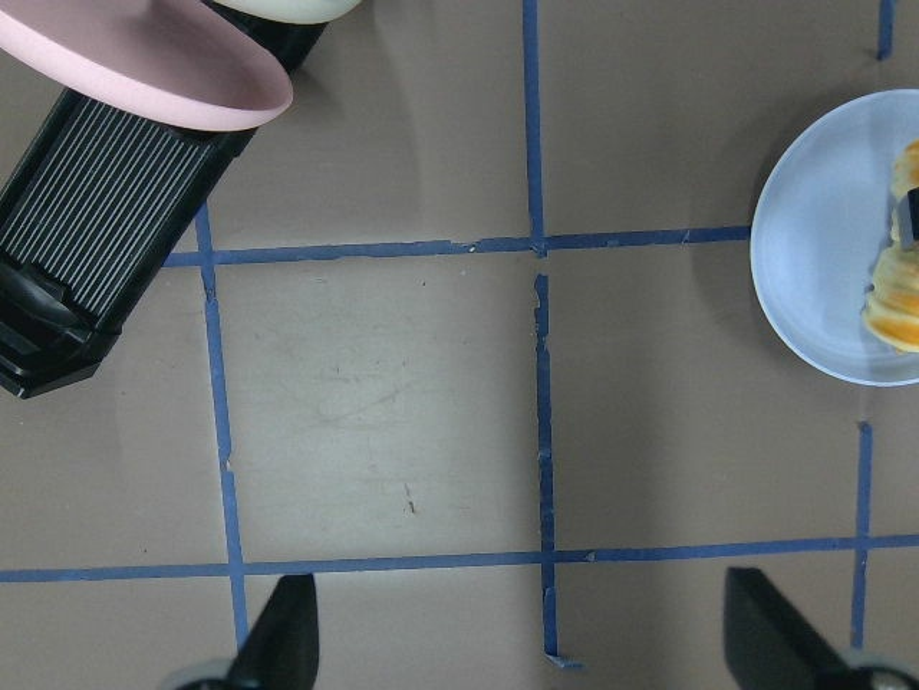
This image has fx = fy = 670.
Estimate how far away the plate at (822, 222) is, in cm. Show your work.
Real size ≈ 18.1 cm
Opposite edges: (834, 109), (834, 375)
Apparent size = 375 − 109 = 266 px
Depth = focal length × real size / apparent size = 670 × 18.1 / 266 = 45.6 cm
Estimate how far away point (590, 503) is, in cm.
50.8
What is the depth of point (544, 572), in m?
0.516
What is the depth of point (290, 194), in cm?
47.4
